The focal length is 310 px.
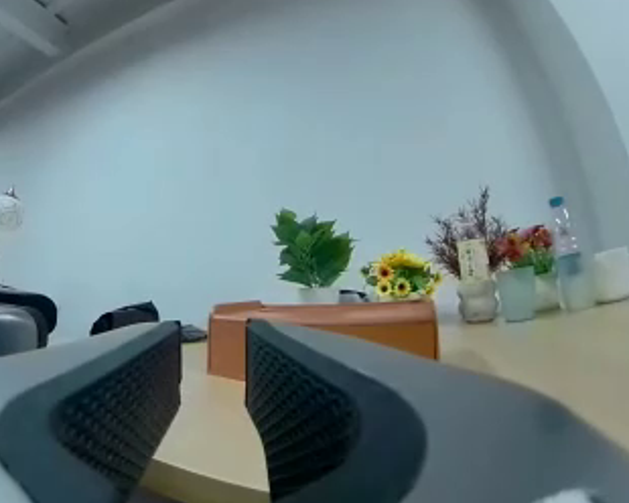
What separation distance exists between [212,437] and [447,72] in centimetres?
148.6

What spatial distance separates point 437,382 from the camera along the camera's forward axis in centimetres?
7.5

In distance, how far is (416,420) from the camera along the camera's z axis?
0.060m

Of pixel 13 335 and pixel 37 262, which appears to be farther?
pixel 37 262

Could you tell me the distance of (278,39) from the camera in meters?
1.368

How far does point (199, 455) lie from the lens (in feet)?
0.551

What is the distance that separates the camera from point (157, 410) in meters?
0.094

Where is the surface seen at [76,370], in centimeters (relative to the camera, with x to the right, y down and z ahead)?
(-5.3, 3.1, 5.8)

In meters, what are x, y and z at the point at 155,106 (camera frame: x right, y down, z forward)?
(-0.932, -0.861, 1.516)

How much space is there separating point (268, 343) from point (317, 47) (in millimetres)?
1587

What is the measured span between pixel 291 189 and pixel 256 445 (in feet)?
3.949

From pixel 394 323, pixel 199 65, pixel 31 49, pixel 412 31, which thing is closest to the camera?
pixel 394 323

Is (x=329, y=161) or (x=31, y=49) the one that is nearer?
(x=329, y=161)

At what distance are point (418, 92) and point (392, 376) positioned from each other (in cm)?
141.0

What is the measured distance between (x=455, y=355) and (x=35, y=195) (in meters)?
2.725

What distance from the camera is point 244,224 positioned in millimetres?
1372

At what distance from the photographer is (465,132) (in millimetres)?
1180

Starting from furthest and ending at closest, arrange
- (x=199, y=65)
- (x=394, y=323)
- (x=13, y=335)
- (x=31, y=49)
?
(x=31, y=49)
(x=199, y=65)
(x=394, y=323)
(x=13, y=335)

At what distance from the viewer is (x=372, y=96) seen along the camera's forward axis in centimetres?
126.5

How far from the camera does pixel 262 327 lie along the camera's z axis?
113mm

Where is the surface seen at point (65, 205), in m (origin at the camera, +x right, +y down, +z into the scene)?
(-1.692, -0.244, 1.642)

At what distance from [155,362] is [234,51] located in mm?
1781
